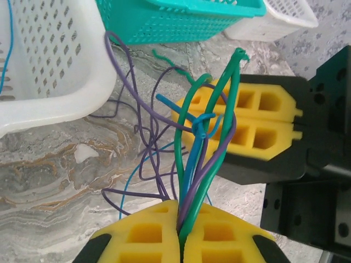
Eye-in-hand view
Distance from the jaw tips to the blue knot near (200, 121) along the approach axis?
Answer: roughly 0.007m
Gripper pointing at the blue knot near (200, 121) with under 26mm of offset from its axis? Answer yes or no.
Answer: no
